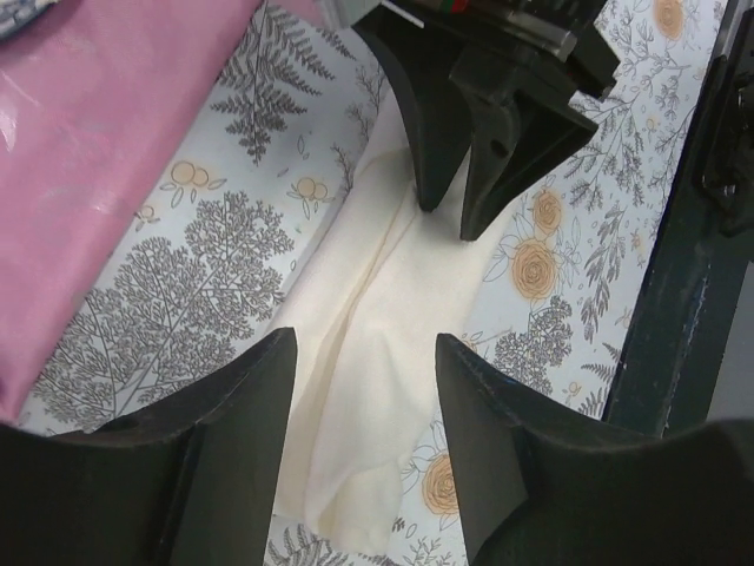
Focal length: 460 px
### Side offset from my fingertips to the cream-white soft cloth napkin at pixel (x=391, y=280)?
0.5 in to the right

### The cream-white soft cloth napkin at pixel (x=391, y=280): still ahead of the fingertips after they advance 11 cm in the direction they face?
no

